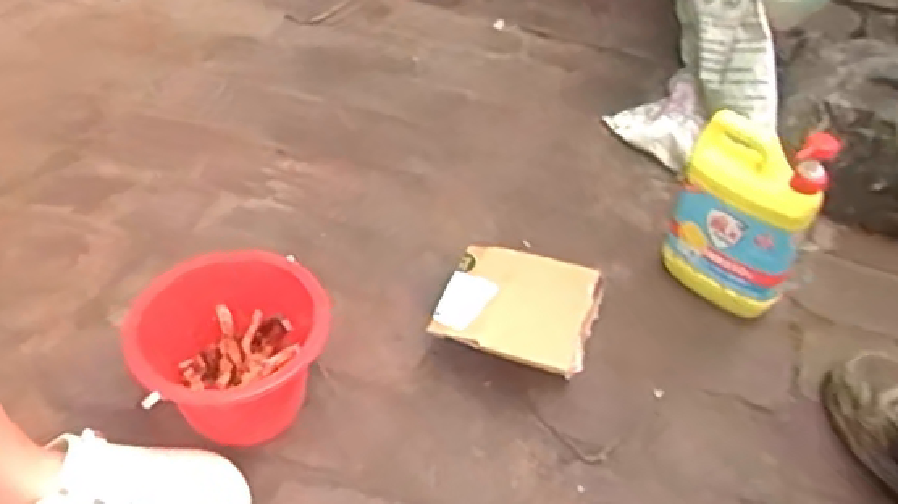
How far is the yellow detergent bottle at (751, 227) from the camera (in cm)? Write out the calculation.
Edge pixels: (770, 134), (716, 306)
Real size ≈ 20.3 cm
Apparent size = √((770 − 716)² + (306 − 134)²) = 180 px
Focal length ≈ 910 px
Depth = focal length × real size ÷ apparent size = 910 × 20.3 ÷ 180 = 102.6 cm
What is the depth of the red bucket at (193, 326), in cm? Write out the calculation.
Edge pixels: (120, 339), (327, 339)
Real size ≈ 20.8 cm
Apparent size = 327 − 120 = 207 px
Depth = focal length × real size ÷ apparent size = 910 × 20.8 ÷ 207 = 91.4 cm
